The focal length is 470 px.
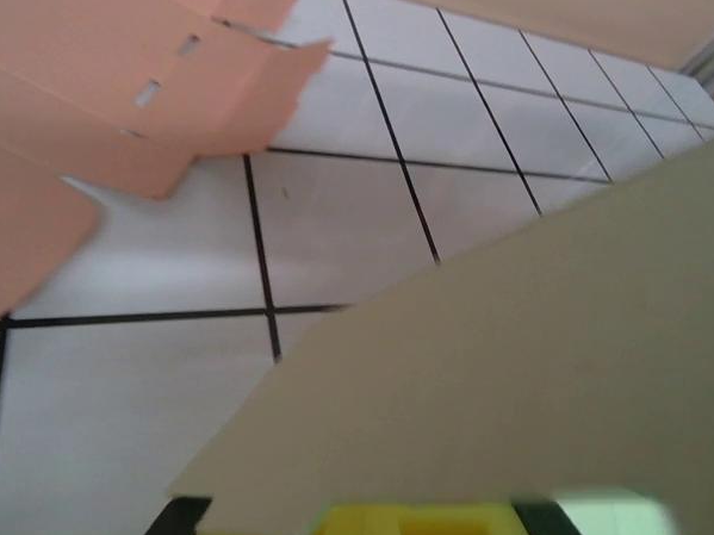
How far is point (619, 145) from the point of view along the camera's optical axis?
424 millimetres

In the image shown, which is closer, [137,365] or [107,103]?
[137,365]

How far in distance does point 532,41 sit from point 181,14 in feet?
1.16

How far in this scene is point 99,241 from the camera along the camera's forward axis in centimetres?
20.1

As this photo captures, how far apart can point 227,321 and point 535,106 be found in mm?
333

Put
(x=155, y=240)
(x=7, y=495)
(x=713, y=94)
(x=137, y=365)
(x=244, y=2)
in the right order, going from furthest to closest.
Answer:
(x=713, y=94) > (x=244, y=2) > (x=155, y=240) > (x=137, y=365) > (x=7, y=495)

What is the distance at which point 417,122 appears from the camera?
33.0 centimetres

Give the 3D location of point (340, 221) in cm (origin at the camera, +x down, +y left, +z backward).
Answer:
(-2.5, 0.9, -25.7)

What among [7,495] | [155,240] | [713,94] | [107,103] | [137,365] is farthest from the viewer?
[713,94]

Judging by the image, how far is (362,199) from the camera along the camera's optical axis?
271mm

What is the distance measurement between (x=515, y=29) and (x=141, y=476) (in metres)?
0.50

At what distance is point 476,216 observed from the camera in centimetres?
30.0

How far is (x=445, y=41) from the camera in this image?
407 mm

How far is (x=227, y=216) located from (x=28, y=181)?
0.278 feet

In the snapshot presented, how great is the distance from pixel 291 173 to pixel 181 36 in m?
0.11

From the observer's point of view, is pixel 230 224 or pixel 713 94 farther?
pixel 713 94

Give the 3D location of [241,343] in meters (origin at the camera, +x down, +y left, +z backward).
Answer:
(0.032, 0.049, -0.201)

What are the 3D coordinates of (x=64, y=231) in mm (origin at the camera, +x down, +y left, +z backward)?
(-15, 123, -196)

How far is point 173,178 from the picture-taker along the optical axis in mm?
226

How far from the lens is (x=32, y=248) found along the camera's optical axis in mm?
187

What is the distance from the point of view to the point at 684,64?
2.068ft

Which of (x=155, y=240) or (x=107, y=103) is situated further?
(x=107, y=103)

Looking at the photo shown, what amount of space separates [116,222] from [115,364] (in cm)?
6.6
